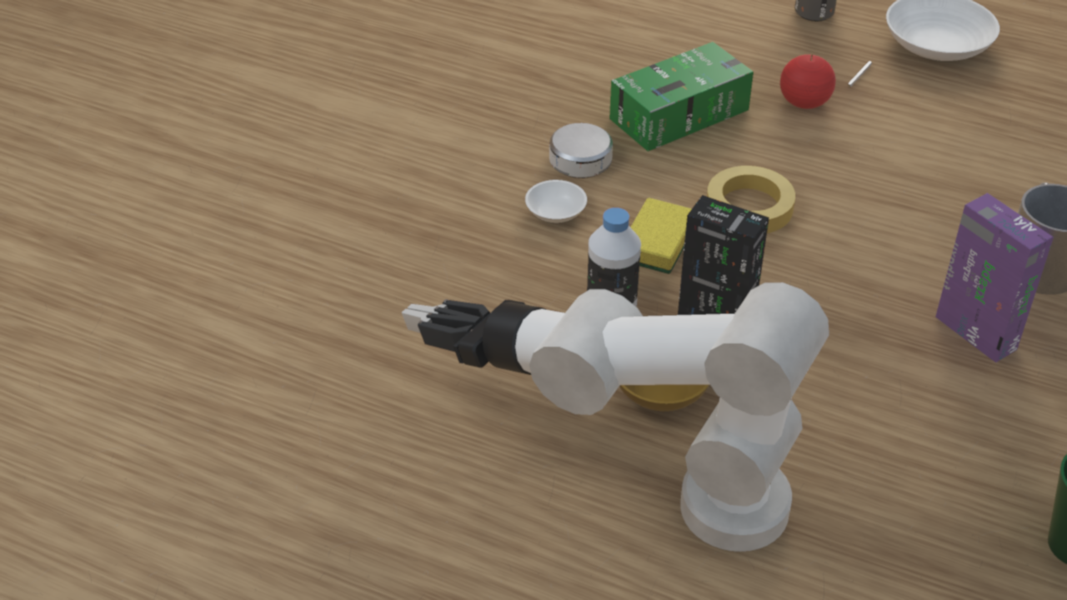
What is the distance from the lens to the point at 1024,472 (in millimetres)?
1564

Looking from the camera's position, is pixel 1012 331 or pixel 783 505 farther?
pixel 1012 331

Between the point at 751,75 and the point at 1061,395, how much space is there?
0.631m

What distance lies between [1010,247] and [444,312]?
2.051 feet

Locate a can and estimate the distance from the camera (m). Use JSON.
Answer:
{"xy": [580, 150], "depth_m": 1.927}

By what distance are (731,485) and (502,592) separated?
253 mm

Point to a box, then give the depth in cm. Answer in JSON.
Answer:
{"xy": [680, 96], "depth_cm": 196.4}

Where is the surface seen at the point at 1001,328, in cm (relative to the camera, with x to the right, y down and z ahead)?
(53.5, 3.3, 165.4)

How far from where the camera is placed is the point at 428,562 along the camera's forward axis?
4.840 feet

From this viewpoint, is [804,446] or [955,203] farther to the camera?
[955,203]

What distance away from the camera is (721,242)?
160.6 centimetres

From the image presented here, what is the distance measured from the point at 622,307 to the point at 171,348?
1.911 ft

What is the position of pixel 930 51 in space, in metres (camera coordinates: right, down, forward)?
(0.576, -0.361, 2.099)

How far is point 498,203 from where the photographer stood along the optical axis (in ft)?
6.231

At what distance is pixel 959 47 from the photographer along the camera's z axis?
2.167 m

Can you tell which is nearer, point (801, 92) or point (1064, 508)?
point (1064, 508)

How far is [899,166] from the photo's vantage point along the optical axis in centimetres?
195.9

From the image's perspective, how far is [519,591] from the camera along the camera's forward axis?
144.9cm

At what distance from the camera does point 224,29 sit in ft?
7.240
